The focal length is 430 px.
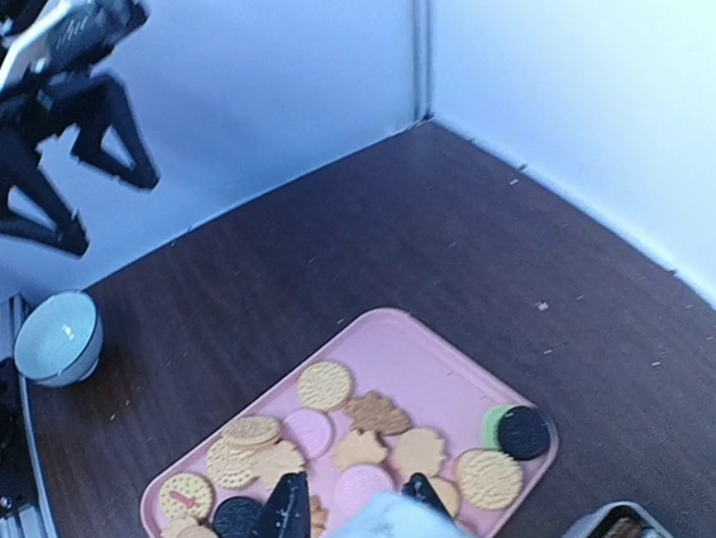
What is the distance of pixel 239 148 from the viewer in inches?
22.70

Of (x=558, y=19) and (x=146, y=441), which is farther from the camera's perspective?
(x=558, y=19)

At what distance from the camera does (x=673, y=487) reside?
10.77 inches

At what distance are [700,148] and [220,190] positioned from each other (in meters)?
0.628

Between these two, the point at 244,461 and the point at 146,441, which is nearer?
the point at 244,461

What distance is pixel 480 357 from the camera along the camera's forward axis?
1.276ft

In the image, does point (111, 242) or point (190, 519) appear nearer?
point (190, 519)

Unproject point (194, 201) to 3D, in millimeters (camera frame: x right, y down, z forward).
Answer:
(-235, -96, 581)

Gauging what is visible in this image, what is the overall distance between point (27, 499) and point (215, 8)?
0.575 metres

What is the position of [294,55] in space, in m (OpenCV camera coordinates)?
(-0.087, -0.293, 0.535)

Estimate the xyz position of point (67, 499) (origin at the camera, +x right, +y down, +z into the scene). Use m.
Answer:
(-0.270, 0.218, 0.298)

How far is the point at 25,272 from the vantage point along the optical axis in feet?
1.544

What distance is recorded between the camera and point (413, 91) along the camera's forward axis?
0.697m

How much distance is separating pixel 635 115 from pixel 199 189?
582mm

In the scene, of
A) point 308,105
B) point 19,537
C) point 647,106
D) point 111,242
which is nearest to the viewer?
point 19,537

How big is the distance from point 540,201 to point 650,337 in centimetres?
23.4

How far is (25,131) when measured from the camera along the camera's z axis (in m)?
0.193

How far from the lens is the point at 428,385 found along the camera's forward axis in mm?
371

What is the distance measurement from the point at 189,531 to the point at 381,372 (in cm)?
21.7

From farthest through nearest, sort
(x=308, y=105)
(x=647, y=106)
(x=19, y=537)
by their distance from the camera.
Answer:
(x=308, y=105)
(x=647, y=106)
(x=19, y=537)

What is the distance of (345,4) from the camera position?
0.528m

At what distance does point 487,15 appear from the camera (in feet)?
1.692

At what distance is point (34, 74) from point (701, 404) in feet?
1.952
